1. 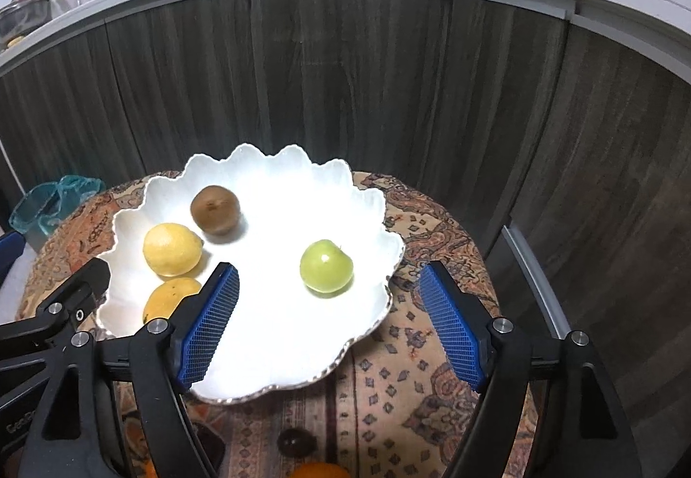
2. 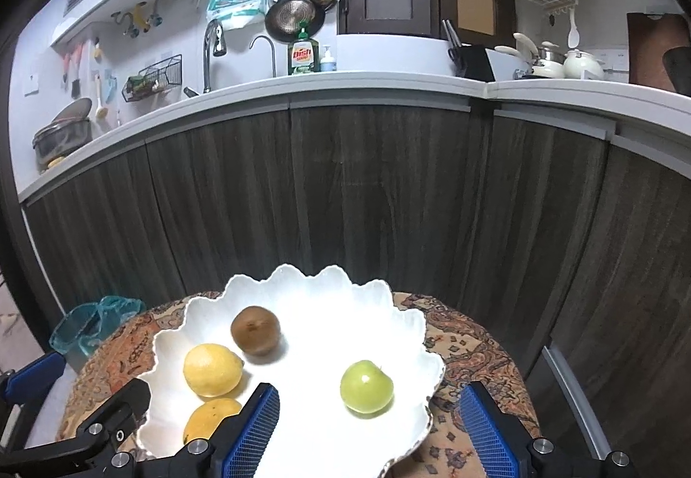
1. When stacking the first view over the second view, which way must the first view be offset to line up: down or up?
Down.
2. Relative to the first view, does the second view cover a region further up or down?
Up.
